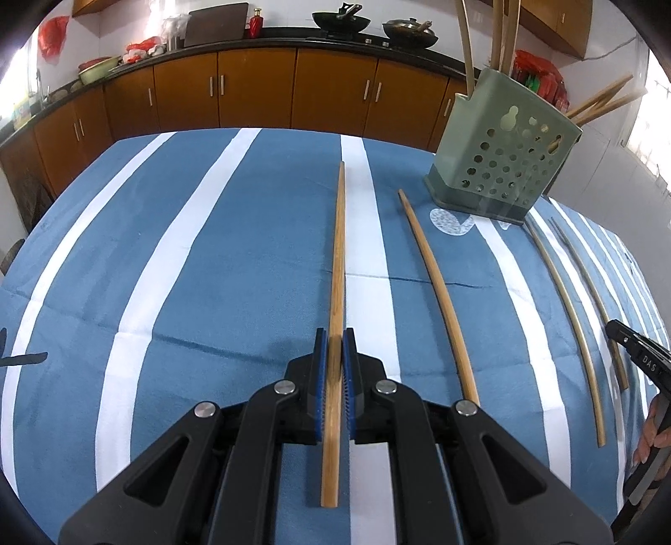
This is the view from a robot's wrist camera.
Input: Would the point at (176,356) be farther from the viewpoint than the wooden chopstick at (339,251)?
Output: no
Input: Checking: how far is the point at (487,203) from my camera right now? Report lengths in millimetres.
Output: about 226 millimetres
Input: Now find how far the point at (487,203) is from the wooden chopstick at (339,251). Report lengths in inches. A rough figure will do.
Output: about 7 inches
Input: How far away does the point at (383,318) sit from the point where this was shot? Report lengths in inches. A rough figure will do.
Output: about 6 inches
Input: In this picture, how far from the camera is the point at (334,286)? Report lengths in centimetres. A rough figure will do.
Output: about 15 centimetres
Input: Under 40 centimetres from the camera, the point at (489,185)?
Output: yes
